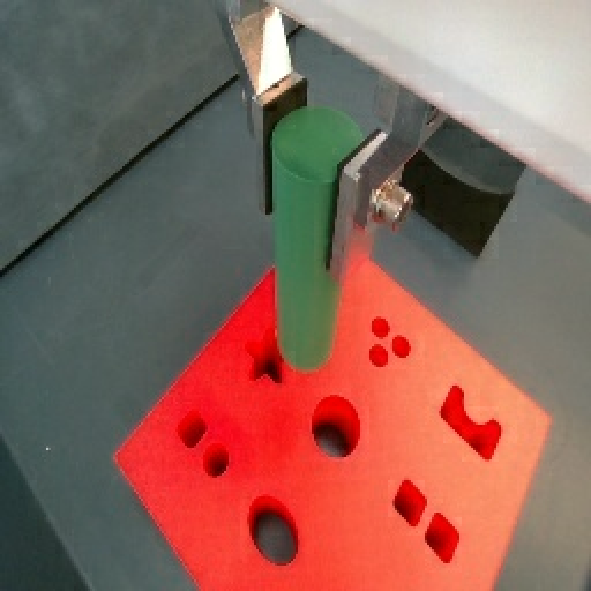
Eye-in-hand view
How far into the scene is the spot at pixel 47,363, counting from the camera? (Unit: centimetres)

33.0

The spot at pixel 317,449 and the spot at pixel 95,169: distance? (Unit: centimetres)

34.0

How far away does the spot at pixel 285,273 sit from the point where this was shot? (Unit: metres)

0.153

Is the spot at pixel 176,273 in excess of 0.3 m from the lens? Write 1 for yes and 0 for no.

1

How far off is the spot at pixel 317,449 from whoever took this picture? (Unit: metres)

0.256

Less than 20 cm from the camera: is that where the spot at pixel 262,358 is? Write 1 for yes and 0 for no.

0

